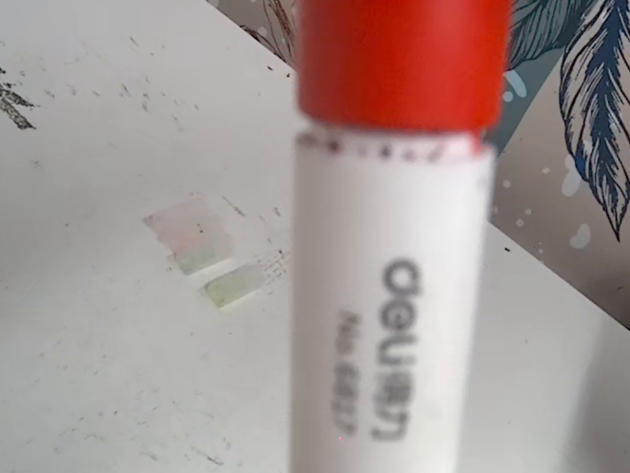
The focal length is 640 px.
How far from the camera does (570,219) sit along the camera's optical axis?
0.637 meters

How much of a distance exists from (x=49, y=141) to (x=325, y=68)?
1.408ft

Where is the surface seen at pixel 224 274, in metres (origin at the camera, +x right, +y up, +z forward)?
(-0.057, -0.024, 0.415)

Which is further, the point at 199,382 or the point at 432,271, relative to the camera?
the point at 199,382

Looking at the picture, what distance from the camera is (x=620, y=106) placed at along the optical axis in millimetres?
576

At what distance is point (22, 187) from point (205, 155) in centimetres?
14.0

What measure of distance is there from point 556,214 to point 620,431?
0.236 m

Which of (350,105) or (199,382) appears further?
(199,382)

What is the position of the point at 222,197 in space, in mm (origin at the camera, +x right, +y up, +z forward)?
(-65, 25, 468)

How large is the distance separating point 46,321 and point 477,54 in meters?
0.333

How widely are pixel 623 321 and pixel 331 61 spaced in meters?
0.688

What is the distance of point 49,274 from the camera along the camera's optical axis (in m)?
0.360

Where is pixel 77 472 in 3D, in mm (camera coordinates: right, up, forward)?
(-106, -100, 288)

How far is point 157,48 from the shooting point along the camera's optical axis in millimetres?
575

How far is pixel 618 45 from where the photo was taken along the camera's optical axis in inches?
21.96

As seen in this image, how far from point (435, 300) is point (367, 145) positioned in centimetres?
1.2

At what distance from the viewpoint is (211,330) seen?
0.378 metres

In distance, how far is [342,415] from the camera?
0.050 metres

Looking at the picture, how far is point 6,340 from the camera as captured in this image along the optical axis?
321mm

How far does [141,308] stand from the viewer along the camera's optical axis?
368mm
